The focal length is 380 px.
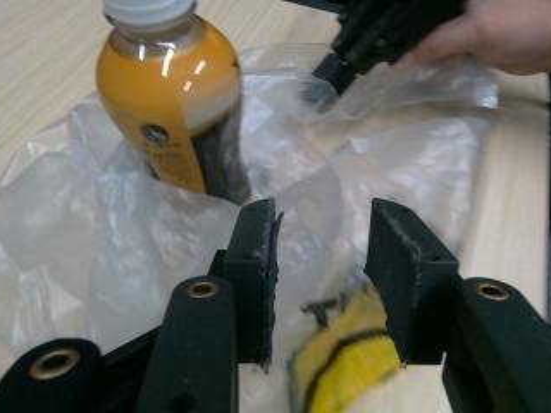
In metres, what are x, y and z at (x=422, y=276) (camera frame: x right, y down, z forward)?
(0.029, 0.014, 0.073)

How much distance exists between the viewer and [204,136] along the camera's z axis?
0.157m

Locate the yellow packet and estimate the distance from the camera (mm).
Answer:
(348, 357), 181 mm

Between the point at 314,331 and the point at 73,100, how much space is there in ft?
0.920

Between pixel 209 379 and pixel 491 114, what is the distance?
0.340 metres

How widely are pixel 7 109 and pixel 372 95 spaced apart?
12.07 inches

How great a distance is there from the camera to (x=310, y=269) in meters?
0.219

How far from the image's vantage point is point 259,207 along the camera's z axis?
10.2 cm

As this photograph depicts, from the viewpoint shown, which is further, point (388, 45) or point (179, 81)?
point (388, 45)

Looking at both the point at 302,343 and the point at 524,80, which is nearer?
the point at 302,343

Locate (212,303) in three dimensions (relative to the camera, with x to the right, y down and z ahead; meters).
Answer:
(-0.011, 0.017, 0.066)

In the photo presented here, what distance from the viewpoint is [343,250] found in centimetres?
22.5

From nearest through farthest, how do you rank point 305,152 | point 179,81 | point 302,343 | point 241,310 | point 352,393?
point 241,310
point 179,81
point 352,393
point 302,343
point 305,152

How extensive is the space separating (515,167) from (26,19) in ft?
1.599

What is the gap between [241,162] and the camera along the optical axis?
0.206 m

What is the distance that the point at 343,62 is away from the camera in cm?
26.8

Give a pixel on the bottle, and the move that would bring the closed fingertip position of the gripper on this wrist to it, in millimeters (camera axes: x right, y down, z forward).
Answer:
(176, 104), offset (-51, -46, 28)

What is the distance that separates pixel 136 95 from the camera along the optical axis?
140 millimetres

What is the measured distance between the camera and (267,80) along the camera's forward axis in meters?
0.307
